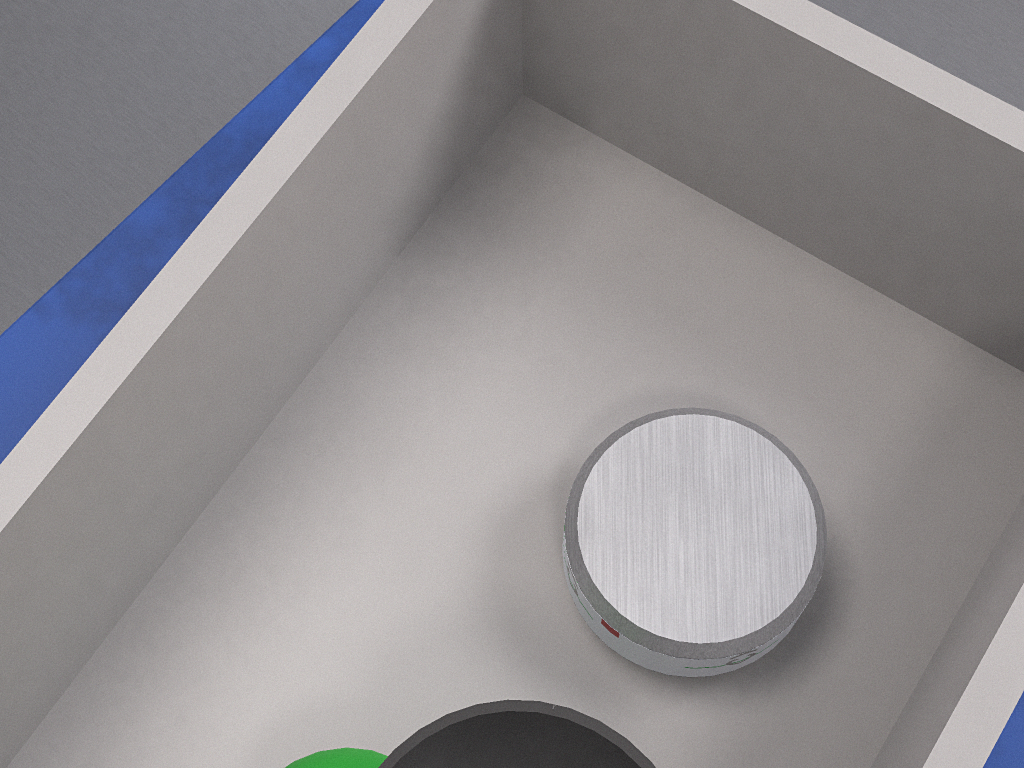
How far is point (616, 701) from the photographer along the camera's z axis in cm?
51.9

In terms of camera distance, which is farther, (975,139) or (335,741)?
(335,741)

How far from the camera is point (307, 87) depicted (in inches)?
24.26

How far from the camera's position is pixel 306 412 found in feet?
1.837

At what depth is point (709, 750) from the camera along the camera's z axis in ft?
1.683

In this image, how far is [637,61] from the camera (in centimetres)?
54.5

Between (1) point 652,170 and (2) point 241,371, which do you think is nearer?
(2) point 241,371

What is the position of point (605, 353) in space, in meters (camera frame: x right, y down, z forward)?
(0.034, -0.011, 0.568)

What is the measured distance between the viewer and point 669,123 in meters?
0.566

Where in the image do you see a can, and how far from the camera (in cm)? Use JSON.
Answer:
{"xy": [693, 541], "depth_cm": 50.4}

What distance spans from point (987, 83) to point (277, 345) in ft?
4.185

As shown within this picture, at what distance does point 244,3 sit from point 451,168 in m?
1.165

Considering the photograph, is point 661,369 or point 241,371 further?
point 661,369

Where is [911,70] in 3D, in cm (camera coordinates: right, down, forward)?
(12.1, -9.5, 47.6)

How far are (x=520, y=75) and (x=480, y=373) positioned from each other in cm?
11.8

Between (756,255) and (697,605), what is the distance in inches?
5.89

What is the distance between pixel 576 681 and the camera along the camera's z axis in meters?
0.522

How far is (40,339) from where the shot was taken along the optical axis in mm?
575
